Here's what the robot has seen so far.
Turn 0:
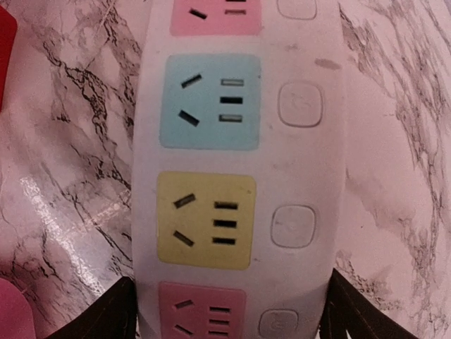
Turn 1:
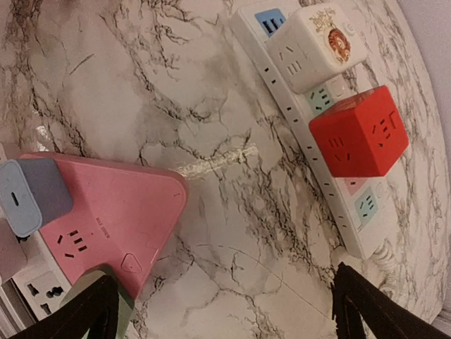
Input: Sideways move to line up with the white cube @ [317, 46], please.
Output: right 6.8 centimetres
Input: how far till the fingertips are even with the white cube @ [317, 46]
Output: ~10.7 centimetres
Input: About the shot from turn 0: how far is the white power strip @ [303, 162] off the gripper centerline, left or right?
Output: right 2.7 centimetres
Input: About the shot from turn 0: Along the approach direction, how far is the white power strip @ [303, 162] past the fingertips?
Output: ~0.9 centimetres
